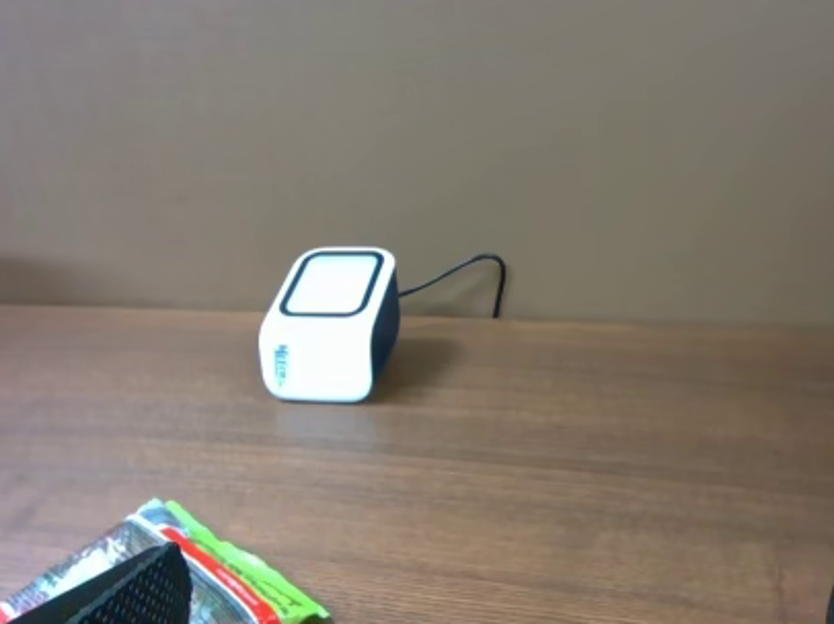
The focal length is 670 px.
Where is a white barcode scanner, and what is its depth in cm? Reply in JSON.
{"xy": [331, 325], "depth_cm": 49.7}
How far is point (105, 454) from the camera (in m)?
0.461
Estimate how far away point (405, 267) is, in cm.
64.6
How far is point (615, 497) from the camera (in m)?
0.399
